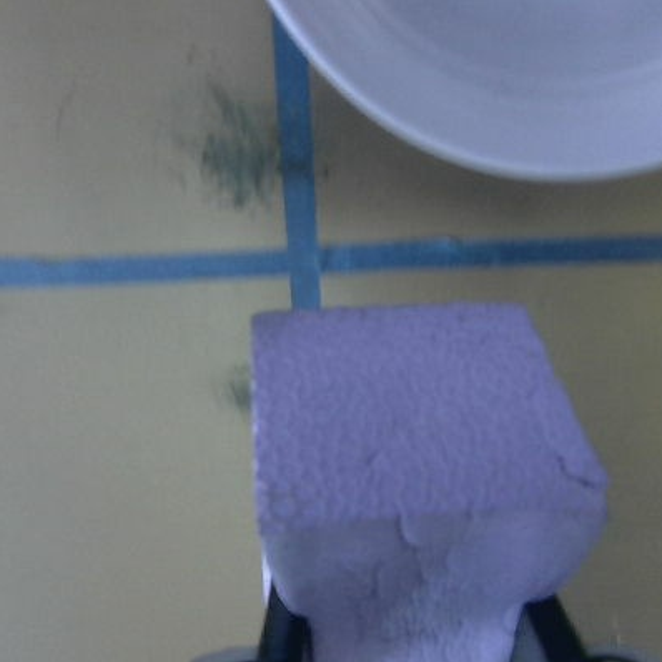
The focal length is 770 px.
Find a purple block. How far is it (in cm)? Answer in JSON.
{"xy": [424, 464], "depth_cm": 12.7}
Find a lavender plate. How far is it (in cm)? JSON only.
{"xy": [559, 30], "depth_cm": 22.3}
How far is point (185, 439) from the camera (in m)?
0.29
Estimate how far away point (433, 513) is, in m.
0.12
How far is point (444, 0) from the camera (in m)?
0.22
